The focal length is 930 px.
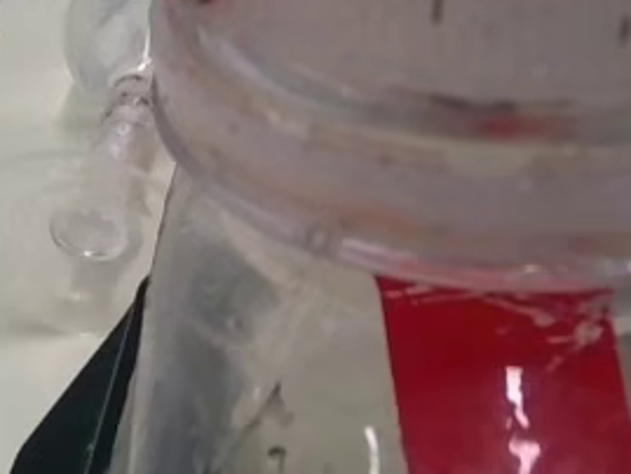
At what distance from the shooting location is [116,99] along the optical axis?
0.349m

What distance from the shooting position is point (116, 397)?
0.235ft

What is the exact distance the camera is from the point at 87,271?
293 millimetres

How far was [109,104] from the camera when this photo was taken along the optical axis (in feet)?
1.154

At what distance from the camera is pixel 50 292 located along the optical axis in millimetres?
290

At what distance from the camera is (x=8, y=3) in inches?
18.28

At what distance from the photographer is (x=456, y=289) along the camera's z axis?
2.46 inches
